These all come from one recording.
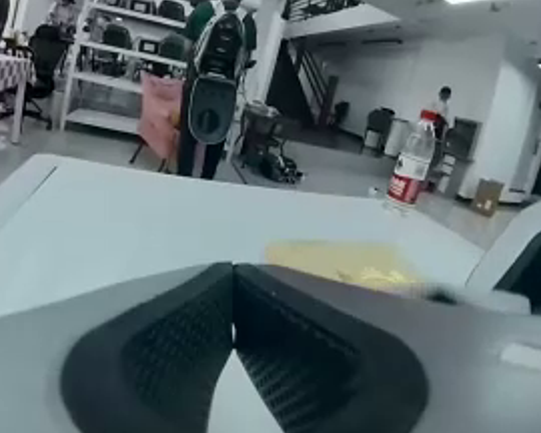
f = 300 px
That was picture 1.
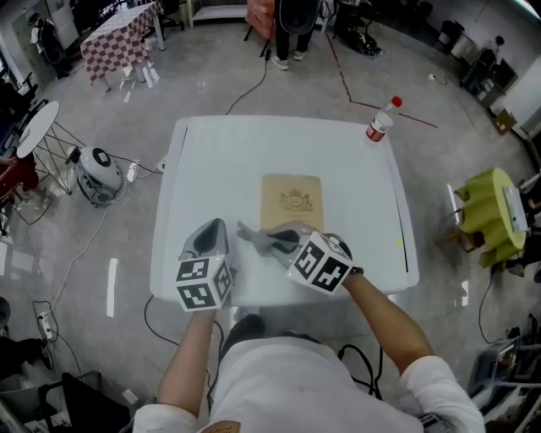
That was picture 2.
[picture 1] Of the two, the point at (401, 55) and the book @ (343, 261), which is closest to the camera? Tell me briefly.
Closer: the book @ (343, 261)

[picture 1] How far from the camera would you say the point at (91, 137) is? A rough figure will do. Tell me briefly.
3.0 m, roughly.

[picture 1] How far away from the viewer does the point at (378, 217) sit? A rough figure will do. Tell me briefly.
0.6 m.

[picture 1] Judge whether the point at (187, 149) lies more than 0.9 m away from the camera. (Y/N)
Y.

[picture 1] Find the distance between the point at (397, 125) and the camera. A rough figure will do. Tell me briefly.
5.0 m from the camera.

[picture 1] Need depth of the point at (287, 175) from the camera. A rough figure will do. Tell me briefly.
Depth: 3.4 m.

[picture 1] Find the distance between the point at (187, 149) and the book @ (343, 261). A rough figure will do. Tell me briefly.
2.0 m

